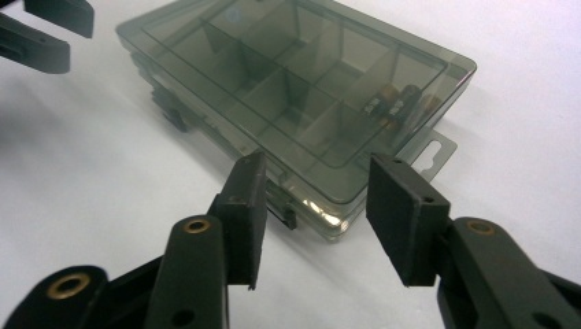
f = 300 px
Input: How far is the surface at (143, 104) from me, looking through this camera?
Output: The surface at (143, 104) lies at roughly 10.3 inches from the camera.
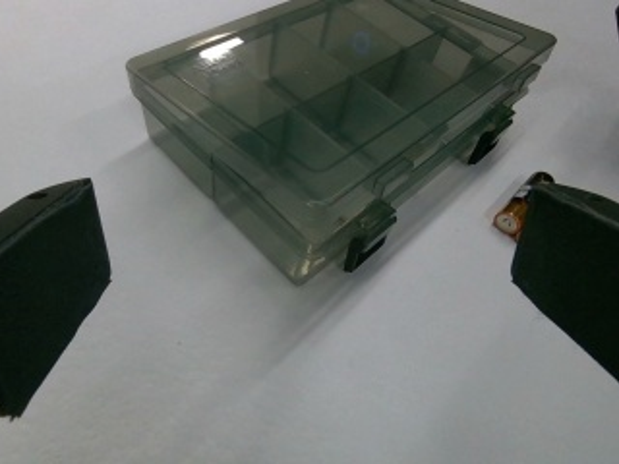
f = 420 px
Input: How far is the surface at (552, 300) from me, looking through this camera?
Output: The surface at (552, 300) lies at roughly 3.4 inches from the camera.
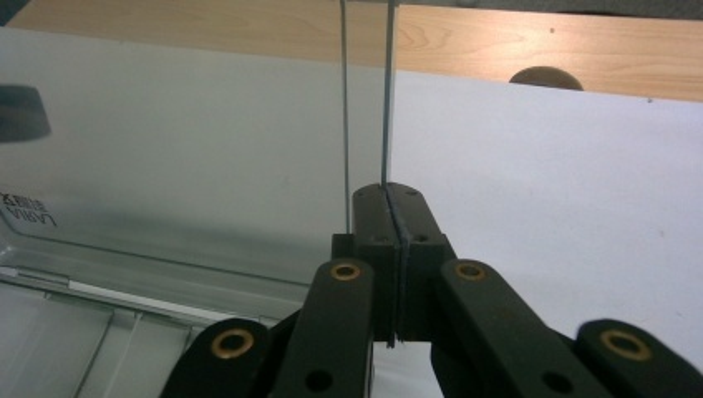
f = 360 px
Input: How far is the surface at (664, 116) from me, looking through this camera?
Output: The surface at (664, 116) lies at roughly 8.1 inches from the camera.
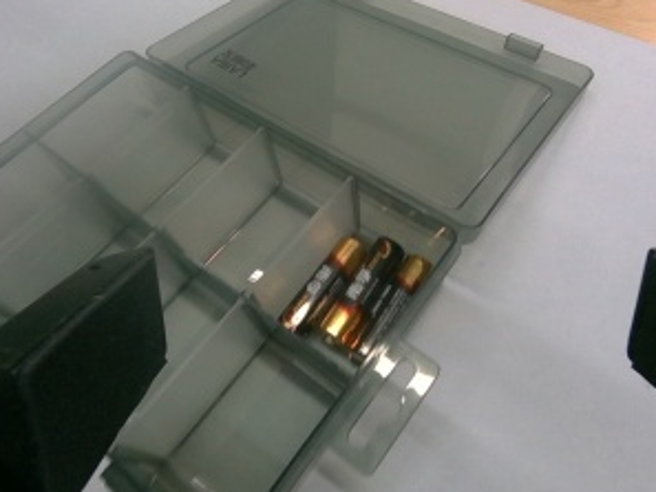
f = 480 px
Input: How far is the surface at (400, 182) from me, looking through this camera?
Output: The surface at (400, 182) lies at roughly 9.2 inches from the camera.
